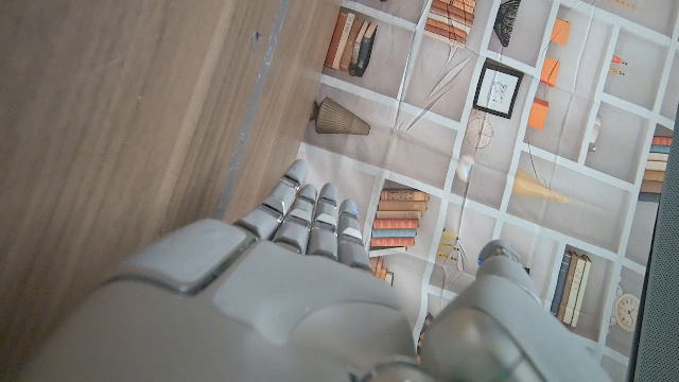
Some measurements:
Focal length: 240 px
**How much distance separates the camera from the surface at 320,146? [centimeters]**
Approx. 52.2 centimeters.

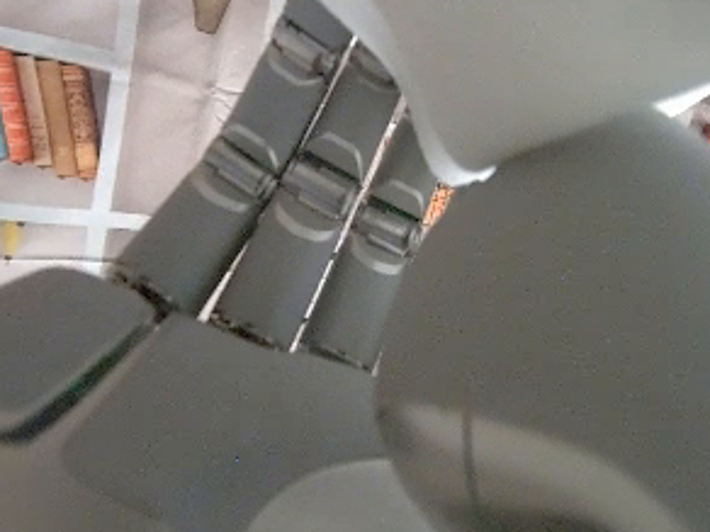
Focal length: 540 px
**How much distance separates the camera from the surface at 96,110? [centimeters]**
Approx. 56.4 centimeters.

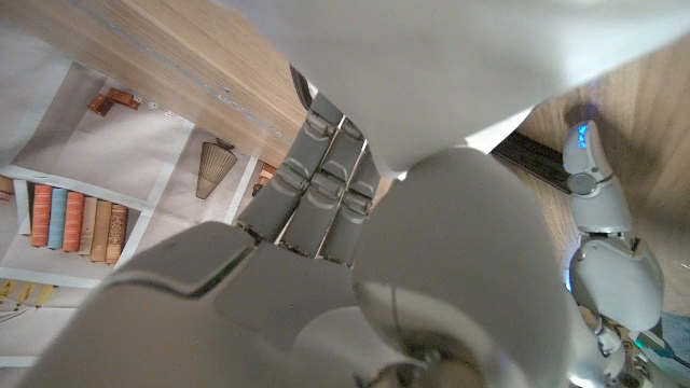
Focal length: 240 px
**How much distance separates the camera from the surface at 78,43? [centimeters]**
Approx. 33.8 centimeters.

